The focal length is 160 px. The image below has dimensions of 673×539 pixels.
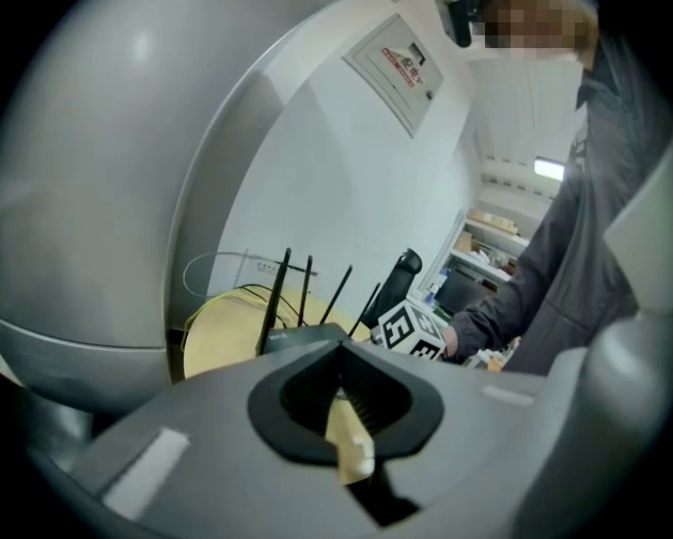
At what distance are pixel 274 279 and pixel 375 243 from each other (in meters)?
0.504

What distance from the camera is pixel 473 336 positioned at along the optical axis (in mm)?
215

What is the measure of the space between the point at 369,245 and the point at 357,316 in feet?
1.566

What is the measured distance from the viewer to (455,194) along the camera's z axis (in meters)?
1.384

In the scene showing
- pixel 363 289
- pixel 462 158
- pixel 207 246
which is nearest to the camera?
pixel 207 246

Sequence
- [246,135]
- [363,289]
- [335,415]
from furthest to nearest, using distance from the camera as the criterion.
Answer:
[363,289] > [246,135] > [335,415]

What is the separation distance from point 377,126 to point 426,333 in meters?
0.729

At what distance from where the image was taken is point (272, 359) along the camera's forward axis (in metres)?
0.078

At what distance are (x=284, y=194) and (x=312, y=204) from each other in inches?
4.17

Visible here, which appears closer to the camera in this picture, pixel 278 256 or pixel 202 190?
pixel 202 190

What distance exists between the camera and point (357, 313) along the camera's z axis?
0.992 m

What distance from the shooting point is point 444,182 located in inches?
47.43

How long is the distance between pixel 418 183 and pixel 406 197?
11.6 cm

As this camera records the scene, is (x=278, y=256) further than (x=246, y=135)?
Yes

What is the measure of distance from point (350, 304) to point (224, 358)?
0.731 meters

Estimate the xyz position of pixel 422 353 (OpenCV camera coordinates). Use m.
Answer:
(0.112, 0.110, 0.183)

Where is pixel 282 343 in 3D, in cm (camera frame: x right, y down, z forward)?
(-11.0, 15.1, 30.3)

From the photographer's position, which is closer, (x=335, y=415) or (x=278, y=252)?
(x=335, y=415)

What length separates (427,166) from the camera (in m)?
0.721

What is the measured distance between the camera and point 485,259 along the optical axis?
138.1cm

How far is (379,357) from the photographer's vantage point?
0.083 meters

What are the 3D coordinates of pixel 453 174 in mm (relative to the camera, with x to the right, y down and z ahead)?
(1142, -925, 1235)

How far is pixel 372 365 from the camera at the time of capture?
7.6 centimetres
